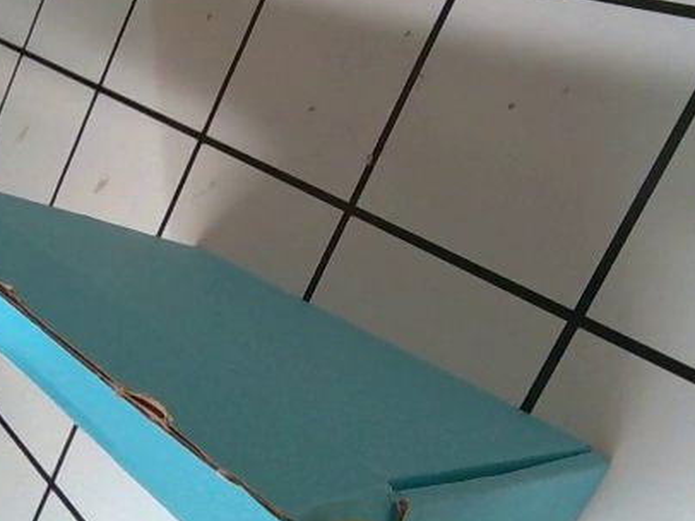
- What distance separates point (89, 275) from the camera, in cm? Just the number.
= 17.0
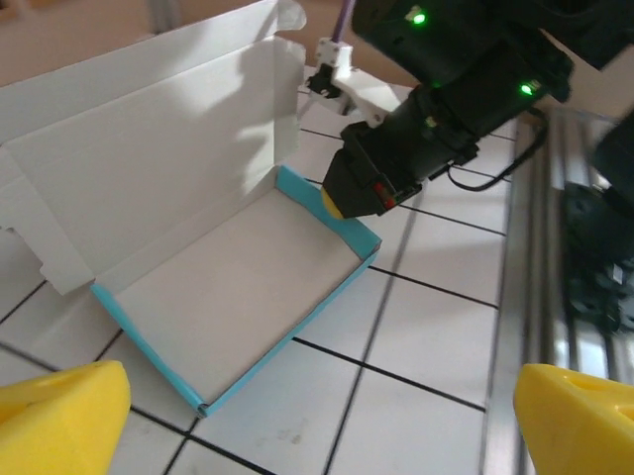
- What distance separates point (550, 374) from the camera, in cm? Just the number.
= 8.2
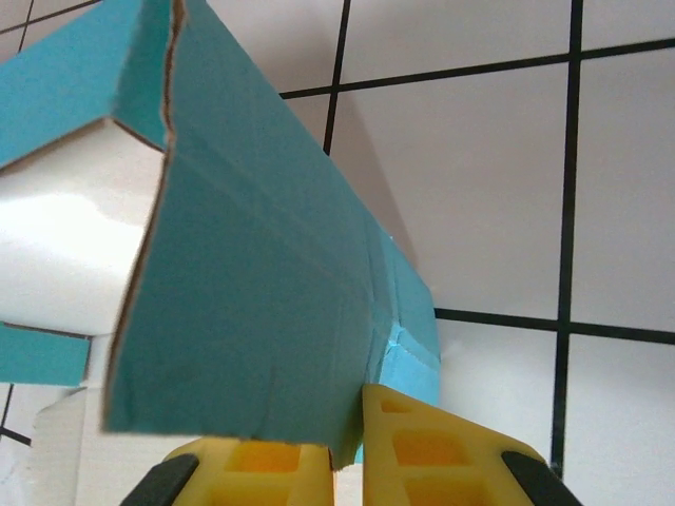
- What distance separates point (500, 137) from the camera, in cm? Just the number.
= 16.0
